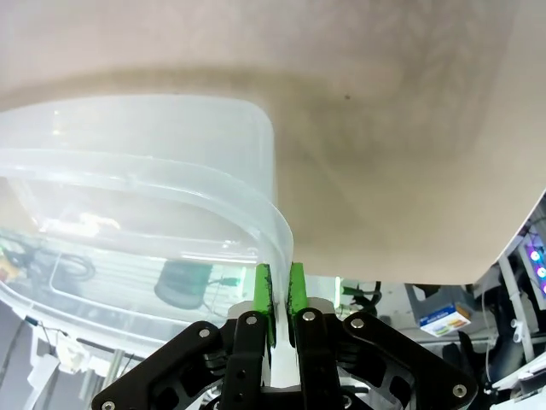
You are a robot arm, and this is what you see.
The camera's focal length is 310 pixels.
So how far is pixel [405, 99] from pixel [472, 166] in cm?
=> 7.4 cm
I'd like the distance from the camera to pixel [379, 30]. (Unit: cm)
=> 13.4 cm
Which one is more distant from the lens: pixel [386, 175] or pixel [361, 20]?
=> Pixel [386, 175]
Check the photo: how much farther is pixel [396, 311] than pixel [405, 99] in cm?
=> 199.5 cm
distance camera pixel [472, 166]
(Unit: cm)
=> 18.2 cm
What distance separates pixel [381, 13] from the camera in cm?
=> 12.7 cm
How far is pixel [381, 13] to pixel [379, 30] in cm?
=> 1.0 cm
